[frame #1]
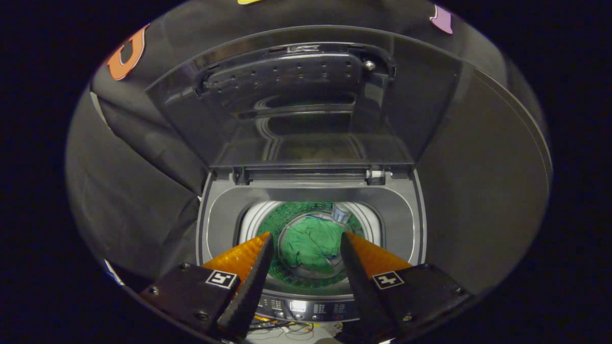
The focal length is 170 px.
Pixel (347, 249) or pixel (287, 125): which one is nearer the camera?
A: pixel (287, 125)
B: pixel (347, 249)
B
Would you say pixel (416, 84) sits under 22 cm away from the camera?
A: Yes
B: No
A
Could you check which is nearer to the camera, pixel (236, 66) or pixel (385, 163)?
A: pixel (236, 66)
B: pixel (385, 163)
A
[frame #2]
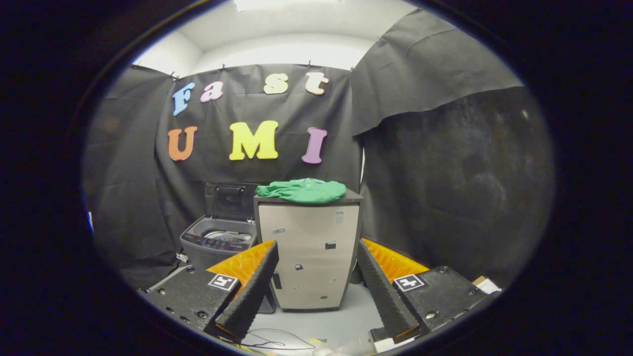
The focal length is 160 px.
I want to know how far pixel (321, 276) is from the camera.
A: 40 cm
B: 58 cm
B
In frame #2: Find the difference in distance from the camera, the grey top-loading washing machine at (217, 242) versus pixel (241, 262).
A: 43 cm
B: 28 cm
A
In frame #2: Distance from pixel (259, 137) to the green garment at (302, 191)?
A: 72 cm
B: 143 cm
A
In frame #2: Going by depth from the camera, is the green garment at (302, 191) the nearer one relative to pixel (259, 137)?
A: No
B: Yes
B
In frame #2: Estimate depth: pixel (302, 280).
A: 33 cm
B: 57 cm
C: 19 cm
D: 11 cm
B
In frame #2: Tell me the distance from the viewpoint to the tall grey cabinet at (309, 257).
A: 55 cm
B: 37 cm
A
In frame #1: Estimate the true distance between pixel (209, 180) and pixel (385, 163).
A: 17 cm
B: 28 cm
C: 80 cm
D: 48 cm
B
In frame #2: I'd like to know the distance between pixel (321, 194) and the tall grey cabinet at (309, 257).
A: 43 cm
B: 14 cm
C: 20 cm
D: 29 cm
D
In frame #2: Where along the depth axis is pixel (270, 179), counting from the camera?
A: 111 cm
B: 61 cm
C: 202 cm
A
